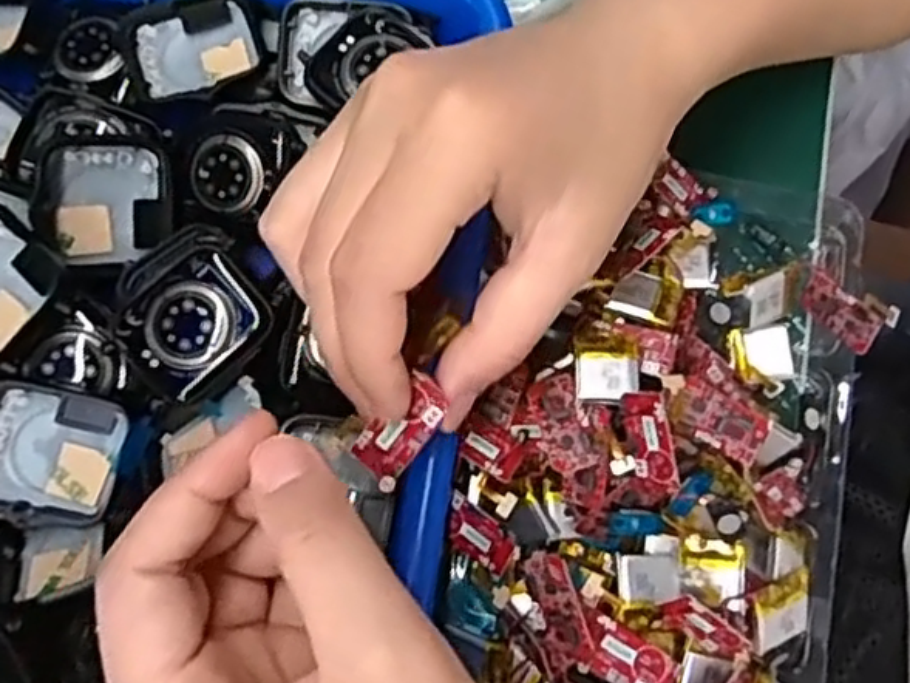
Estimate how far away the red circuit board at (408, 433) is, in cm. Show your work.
Opposite edges: (437, 384), (368, 470)
Physical size: about 2.8 cm
Apparent size = sqrt((437 - 368)^2 + (470 - 384)^2) = 110 px
Focal length: about 910 px
Distance = focal length * physical size / apparent size = 910 * 2.8 / 110 = 23.2 cm
